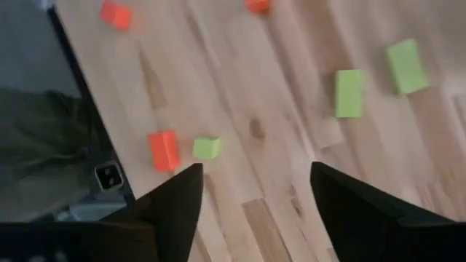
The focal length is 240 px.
Question: Does the red-orange cube at <162, 140> have to move left or right to be centred horizontally in the picture? Answer in JSON.
Answer: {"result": "right"}

Question: The green block at <411, 80> is the target. Which way does the red-orange cube at <162, 140> have to move in the image to reach it, right or left? Answer in JSON.
Answer: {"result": "right"}

Question: The green block at <411, 80> is fixed in place; which horizontal direction should the lime green bar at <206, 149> be shifted to reach it? Answer in JSON.
Answer: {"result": "right"}

Question: Is the red-orange cube at <162, 140> narrow enough relative to a 8.9 cm gripper opening? Answer in JSON.
Answer: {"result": true}

Question: Regarding the picture, is the green block at <411, 80> down or up from the lime green bar? Answer in JSON.
Answer: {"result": "up"}

Question: I'm curious, is the lime green bar wider than 5 cm? Answer in JSON.
Answer: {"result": false}

